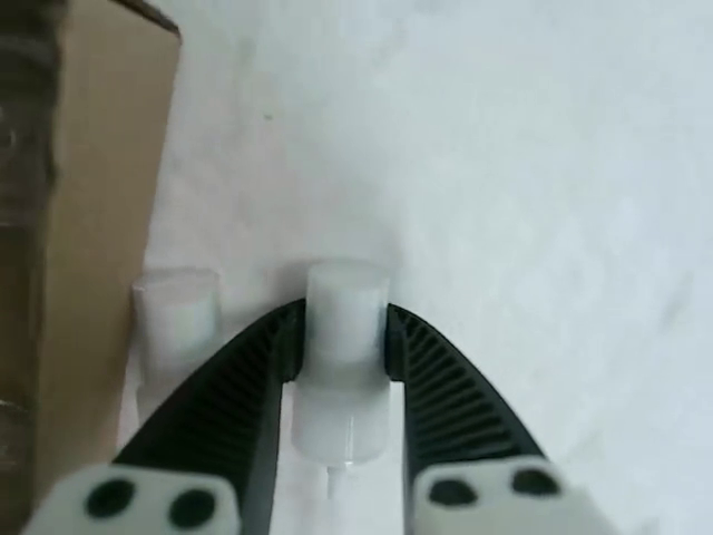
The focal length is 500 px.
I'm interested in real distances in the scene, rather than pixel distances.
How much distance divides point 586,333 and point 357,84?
99mm

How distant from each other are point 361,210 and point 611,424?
4.10 inches

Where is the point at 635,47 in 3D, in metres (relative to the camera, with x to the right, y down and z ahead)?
(0.073, -0.060, 0.136)

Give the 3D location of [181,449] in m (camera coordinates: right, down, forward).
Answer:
(-0.031, 0.031, 0.085)

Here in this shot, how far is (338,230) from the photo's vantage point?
0.458 feet

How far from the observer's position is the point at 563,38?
13.4 centimetres

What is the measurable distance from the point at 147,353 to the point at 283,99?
2.91 inches

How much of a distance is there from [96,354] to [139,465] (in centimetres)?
4.6

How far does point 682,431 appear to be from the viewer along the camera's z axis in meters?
0.16

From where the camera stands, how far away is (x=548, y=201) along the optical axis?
0.14 metres

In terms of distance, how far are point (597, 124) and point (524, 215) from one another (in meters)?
0.03

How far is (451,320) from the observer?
5.83 inches

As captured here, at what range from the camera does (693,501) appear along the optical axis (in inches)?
6.58

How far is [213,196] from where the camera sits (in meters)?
0.13

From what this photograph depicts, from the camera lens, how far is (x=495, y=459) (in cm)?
8.4

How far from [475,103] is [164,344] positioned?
0.336 feet

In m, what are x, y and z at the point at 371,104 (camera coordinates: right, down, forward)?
(0.001, -0.044, 0.135)

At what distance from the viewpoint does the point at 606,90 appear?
0.14 metres
